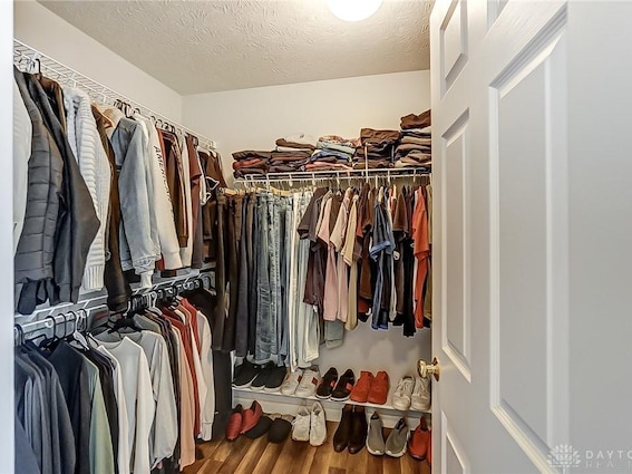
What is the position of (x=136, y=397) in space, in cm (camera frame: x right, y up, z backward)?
(-73, -65, -135)

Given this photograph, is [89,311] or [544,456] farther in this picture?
[89,311]

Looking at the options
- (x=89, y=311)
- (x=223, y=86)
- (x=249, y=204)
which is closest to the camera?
(x=89, y=311)

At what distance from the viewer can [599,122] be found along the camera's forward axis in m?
0.35

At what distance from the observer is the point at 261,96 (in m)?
2.51

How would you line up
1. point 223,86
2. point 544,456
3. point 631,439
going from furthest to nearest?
point 223,86
point 544,456
point 631,439

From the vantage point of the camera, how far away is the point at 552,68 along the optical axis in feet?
1.41

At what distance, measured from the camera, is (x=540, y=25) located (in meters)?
0.45

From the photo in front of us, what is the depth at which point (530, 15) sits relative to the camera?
0.47 meters

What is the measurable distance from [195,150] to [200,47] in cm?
63

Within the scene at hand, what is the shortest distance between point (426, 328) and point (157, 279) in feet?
5.31

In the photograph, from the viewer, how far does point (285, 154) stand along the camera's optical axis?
2.18m

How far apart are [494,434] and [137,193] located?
136cm

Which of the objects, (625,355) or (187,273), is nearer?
(625,355)

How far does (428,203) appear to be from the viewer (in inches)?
70.8

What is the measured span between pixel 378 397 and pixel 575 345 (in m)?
1.91

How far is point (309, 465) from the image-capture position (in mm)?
1860

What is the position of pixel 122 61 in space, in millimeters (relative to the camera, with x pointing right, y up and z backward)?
(-1181, 1065, -2033)

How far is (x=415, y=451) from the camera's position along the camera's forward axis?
75.2 inches

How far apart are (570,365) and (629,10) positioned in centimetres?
37

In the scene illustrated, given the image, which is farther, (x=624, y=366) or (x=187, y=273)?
(x=187, y=273)

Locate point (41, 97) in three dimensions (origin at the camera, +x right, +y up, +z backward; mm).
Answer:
(-873, 444, -1062)

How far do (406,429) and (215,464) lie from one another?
115 cm
